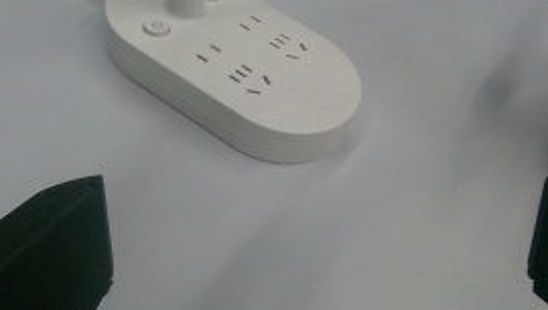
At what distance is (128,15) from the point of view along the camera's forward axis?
0.899ft

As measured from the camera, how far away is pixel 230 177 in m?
0.254

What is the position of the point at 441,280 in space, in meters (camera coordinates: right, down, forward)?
(0.094, 0.070, 0.243)

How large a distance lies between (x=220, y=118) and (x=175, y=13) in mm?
79

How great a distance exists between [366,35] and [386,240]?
0.620ft

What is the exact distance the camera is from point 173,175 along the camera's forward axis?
9.73 inches

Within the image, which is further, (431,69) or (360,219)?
(431,69)

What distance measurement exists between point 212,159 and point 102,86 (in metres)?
0.085

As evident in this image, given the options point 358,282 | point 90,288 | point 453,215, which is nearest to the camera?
point 90,288

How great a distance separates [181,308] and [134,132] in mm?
108

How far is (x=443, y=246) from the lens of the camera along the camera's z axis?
0.844ft

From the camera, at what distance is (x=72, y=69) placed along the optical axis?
277mm

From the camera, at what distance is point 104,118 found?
26.0 cm

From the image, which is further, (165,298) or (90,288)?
(165,298)

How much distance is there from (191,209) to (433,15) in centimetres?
30.4

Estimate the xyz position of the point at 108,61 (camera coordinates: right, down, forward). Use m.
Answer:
(-0.108, -0.061, 0.288)

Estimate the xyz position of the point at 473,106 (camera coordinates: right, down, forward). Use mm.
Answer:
(156, -38, 342)

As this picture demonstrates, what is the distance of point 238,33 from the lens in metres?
0.286

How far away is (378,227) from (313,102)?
8.3cm

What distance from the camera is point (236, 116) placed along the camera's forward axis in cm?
24.8

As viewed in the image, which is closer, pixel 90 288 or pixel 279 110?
pixel 90 288

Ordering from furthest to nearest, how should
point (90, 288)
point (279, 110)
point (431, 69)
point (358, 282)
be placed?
point (431, 69) → point (279, 110) → point (358, 282) → point (90, 288)

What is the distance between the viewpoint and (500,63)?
38.6 centimetres
